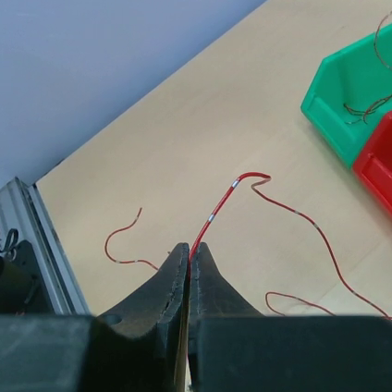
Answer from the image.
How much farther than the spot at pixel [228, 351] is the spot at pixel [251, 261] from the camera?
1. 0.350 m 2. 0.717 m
1
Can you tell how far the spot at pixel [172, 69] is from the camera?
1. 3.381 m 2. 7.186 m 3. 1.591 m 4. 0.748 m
4
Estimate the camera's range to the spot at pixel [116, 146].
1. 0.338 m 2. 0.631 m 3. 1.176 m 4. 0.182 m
2
